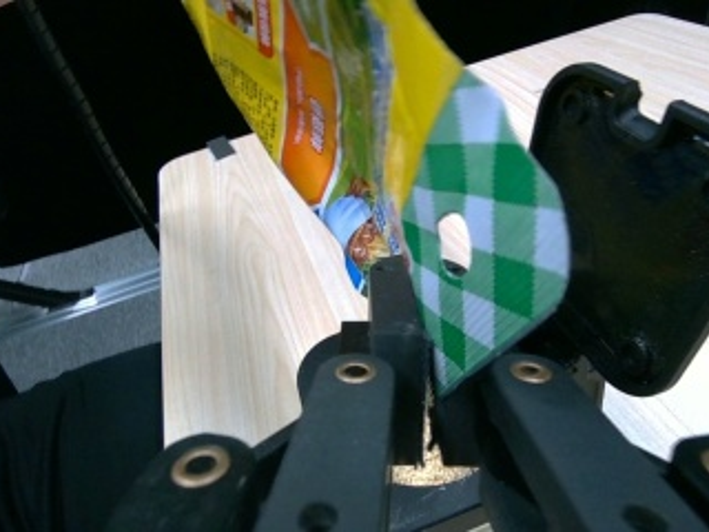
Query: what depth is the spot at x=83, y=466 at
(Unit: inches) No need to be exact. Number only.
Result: 13
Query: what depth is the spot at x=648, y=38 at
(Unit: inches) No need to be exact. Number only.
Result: 20
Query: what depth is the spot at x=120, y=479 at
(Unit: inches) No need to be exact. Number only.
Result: 13
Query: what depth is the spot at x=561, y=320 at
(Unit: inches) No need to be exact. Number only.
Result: 6
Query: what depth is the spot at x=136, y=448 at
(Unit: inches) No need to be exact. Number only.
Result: 13
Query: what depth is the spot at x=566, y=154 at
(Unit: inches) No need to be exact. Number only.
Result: 5
